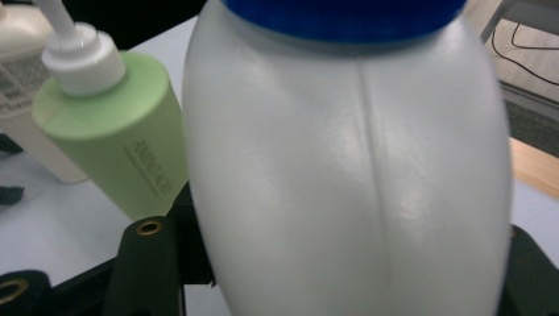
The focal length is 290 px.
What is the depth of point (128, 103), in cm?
16.1
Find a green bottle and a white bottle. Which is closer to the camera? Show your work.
Green bottle: at (107, 115), depth ~ 15.6 cm
White bottle: at (25, 29), depth ~ 23.8 cm
Comparison: 15.6 < 23.8
Closer to the camera: green bottle
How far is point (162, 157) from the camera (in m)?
0.189
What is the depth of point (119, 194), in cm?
19.9
